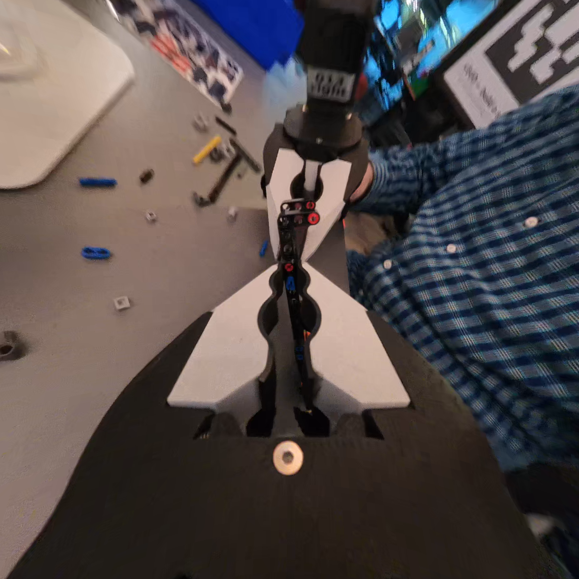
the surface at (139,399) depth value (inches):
2.5
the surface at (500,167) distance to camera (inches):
11.5
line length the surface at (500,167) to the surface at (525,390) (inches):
9.9
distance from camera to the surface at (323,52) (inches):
7.1
